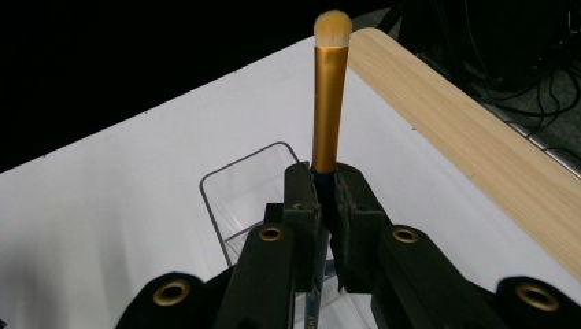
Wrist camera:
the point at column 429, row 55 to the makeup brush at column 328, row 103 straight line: 141.0 centimeters
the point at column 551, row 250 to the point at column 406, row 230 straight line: 27.1 centimeters
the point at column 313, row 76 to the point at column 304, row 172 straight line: 29.9 centimeters
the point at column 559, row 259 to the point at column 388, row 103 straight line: 20.6 centimeters
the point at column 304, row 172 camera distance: 9.8 centimeters
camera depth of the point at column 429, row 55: 127.5 centimeters
